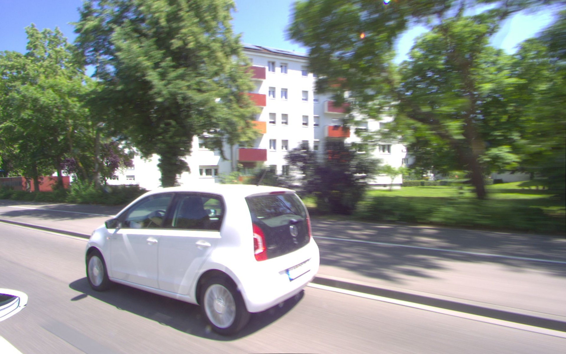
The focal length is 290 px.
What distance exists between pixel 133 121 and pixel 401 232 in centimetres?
1464

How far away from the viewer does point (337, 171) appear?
429 inches

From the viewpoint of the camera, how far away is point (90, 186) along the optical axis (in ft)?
65.4

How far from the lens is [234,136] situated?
1530 cm

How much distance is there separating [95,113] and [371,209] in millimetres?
13074

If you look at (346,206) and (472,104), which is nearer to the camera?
(472,104)

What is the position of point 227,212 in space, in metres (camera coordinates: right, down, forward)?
(-0.67, 0.35, 3.49)

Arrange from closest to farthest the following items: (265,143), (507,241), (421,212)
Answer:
(507,241) < (421,212) < (265,143)

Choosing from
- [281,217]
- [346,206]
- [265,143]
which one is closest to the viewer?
[281,217]

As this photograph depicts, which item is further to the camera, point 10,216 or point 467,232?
point 10,216

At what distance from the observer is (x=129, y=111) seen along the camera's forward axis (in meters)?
14.3

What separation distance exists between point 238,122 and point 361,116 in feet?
24.0

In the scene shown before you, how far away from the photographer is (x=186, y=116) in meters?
14.6

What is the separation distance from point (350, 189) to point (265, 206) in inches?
356

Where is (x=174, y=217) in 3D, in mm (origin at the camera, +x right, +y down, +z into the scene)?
(-1419, 437, 3754)

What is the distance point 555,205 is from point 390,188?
26233 mm

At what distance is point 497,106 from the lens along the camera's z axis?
57.5ft

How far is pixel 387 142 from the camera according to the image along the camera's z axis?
13.8 meters

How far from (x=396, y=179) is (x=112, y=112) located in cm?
3288

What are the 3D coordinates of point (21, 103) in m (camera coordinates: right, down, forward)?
(-16.41, -4.76, 18.11)

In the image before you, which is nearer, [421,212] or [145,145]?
[421,212]

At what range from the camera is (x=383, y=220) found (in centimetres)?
882

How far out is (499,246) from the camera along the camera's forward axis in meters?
5.92
